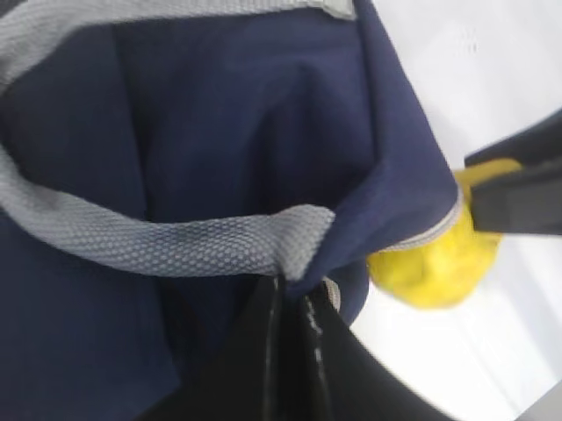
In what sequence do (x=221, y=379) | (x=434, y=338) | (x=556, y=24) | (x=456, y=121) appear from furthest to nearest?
(x=556, y=24) > (x=456, y=121) > (x=434, y=338) > (x=221, y=379)

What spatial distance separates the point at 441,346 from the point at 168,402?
400mm

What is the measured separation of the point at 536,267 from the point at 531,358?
102mm

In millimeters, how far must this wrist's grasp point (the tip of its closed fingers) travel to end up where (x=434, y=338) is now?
337

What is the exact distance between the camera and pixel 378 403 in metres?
0.064

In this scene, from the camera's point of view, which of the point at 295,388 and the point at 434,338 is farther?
the point at 434,338

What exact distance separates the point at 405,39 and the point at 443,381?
1.192ft

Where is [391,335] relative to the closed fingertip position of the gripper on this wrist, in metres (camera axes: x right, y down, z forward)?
(0.096, 0.093, 0.267)

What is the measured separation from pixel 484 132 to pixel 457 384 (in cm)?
28.7

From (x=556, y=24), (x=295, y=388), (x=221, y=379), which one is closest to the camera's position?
(x=221, y=379)

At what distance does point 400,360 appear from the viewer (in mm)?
385

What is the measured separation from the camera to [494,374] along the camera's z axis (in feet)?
1.420

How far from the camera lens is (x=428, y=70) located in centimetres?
50.0

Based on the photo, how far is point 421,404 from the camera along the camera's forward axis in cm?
6.4

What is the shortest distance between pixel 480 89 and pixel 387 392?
0.547 meters

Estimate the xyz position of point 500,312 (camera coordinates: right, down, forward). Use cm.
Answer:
(23.0, 12.2, 45.7)

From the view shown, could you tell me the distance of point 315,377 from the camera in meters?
0.073

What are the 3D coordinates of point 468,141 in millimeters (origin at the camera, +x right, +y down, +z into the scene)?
(217, -63, 503)

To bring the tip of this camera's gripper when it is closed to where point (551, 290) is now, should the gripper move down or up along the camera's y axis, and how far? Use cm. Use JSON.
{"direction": "down", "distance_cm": 7.8}

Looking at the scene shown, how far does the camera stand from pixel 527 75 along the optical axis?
0.593 m

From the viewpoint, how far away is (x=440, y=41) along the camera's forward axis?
20.60 inches

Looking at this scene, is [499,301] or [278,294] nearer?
[278,294]

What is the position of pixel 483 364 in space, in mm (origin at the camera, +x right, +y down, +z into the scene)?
(199, 166, 429)

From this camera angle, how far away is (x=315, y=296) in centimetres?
10.4

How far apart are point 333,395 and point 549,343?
1.712 ft

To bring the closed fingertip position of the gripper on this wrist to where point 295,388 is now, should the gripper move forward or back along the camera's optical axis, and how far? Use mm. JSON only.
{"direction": "back", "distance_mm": 27}
